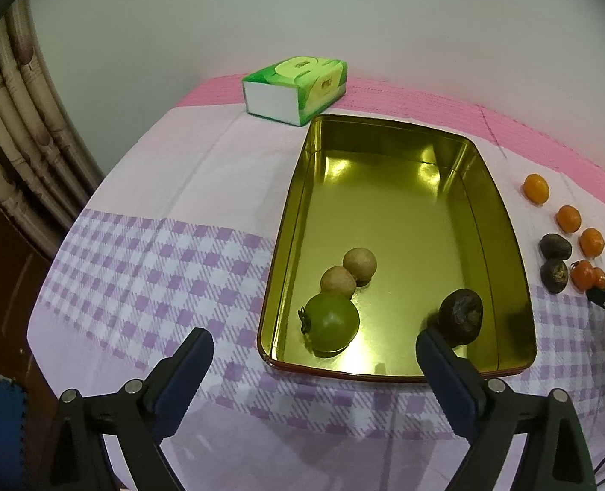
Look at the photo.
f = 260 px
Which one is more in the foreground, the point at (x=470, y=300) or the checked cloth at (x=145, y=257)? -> point at (x=470, y=300)
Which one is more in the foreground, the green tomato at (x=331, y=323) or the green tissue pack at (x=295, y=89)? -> green tomato
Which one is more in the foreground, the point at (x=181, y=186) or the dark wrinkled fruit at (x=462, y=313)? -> dark wrinkled fruit at (x=462, y=313)
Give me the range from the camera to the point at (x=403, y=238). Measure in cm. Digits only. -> 21.4
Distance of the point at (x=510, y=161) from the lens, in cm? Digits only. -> 28.3
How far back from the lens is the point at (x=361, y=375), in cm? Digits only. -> 11.5
